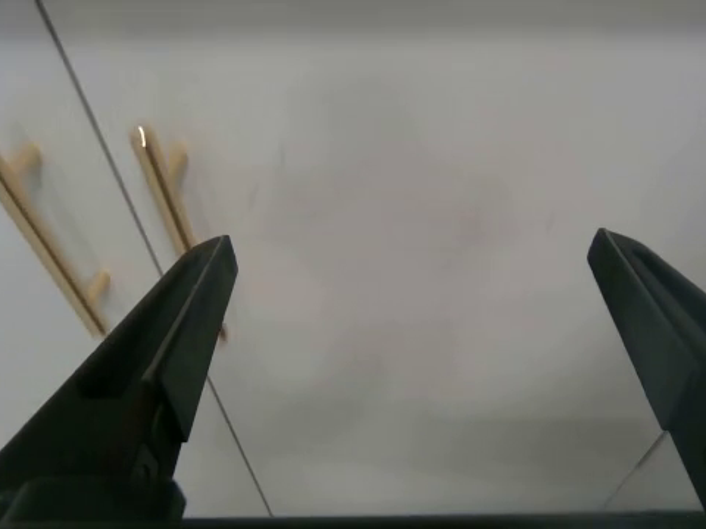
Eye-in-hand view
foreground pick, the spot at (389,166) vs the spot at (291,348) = the spot at (389,166)
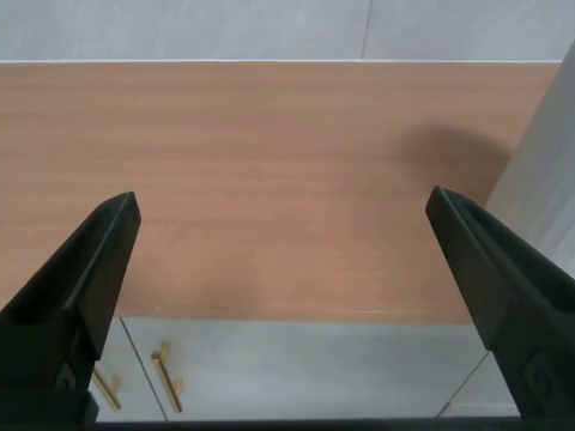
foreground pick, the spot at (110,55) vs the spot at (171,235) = the spot at (171,235)
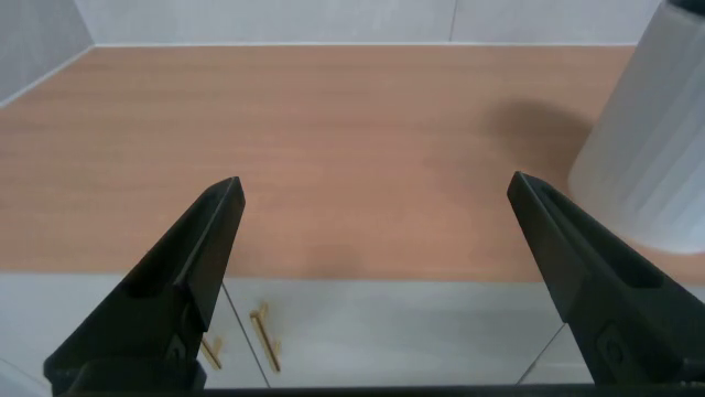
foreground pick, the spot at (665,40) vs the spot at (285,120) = the spot at (665,40)
